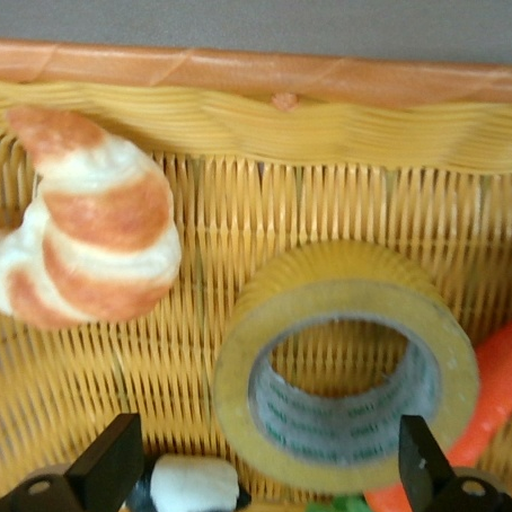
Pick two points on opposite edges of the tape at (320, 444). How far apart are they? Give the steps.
Physical size ≈ 11.1 cm
Opposite edges: (227, 439), (443, 300)
Size in the image = √((443 − 227)² + (439 − 300)²) = 257 px
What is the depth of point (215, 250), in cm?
21.3
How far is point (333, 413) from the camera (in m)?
0.232
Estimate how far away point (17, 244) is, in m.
0.176
